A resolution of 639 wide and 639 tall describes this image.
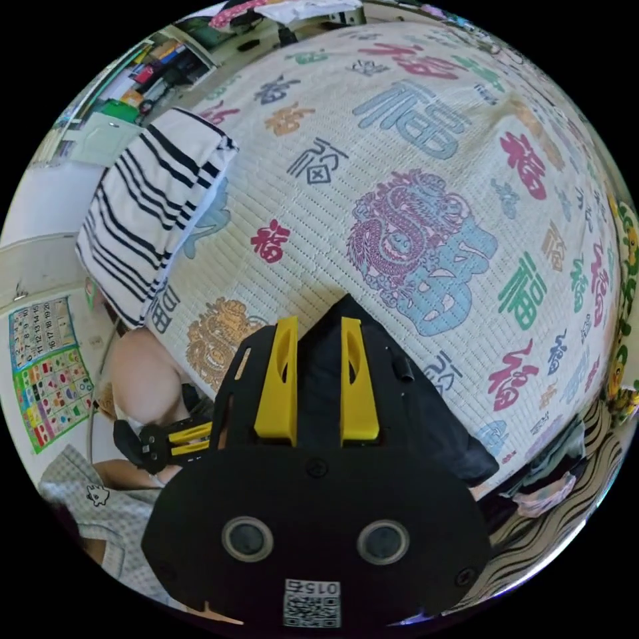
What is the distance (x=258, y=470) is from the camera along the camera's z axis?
44 millimetres

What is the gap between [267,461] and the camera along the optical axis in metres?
0.046

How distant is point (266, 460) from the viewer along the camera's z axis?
4.6 cm

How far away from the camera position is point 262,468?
44mm

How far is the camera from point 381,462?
4.6 centimetres

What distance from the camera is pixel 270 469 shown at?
0.145 feet
